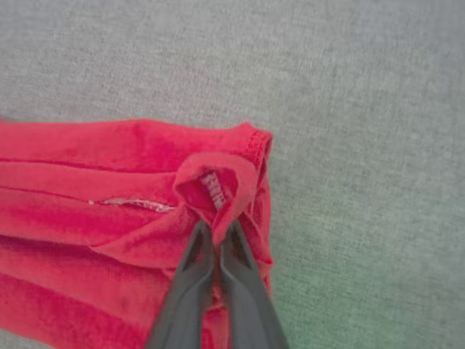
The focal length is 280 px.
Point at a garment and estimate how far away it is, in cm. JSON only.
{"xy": [17, 200], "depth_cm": 13.4}
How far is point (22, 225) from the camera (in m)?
0.131
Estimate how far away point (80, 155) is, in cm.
13.5
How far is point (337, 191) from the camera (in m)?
0.127
